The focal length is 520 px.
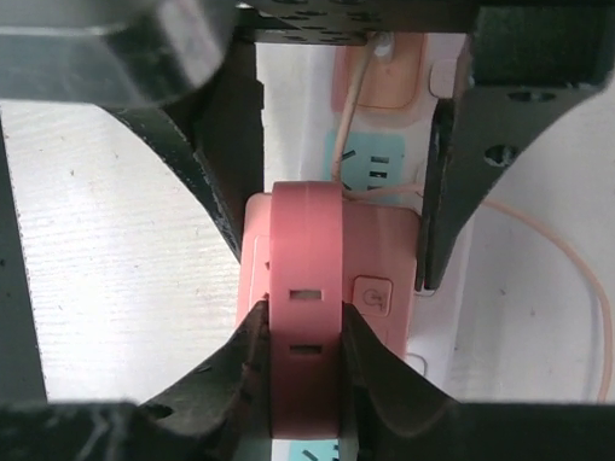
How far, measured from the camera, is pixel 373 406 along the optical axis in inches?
3.02

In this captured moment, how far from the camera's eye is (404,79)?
0.592 ft

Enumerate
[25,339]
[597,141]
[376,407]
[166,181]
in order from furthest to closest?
[25,339] → [166,181] → [597,141] → [376,407]

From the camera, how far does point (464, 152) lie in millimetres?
118

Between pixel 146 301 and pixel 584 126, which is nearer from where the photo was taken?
pixel 584 126

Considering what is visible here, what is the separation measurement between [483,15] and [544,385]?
20.6 cm

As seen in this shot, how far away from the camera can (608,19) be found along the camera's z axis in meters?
0.078

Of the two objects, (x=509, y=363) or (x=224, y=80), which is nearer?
(x=224, y=80)

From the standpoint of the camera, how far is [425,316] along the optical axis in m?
0.220

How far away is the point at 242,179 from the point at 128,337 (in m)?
0.152

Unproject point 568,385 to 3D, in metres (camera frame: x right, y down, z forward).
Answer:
(0.121, 0.072, 0.236)

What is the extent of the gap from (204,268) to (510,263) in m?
0.151

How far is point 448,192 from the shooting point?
5.20 inches

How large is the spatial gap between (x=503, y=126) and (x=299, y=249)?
5.0cm

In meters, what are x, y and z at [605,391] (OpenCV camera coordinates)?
(0.136, 0.074, 0.232)

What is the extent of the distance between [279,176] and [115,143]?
9.3 cm

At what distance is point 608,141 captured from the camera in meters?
0.228

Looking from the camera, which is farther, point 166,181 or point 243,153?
point 166,181

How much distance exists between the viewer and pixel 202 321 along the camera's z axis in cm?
27.5

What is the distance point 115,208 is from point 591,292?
24.1 cm

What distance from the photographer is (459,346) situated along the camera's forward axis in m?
0.246

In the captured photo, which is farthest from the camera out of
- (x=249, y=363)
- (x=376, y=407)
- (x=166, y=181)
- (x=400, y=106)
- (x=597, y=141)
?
(x=166, y=181)

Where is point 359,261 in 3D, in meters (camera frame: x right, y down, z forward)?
(0.017, 0.010, 0.165)
